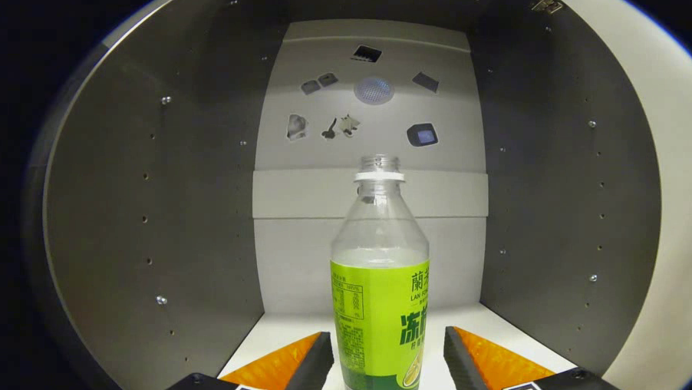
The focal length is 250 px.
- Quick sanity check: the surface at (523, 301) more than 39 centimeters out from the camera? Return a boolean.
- False
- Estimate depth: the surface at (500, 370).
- 6.6 centimeters
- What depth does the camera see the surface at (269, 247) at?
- 33.4 centimeters
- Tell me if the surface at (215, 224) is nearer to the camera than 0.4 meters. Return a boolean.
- True
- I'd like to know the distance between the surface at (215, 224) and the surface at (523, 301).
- 36.5 centimeters
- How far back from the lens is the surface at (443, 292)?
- 31.6 centimeters
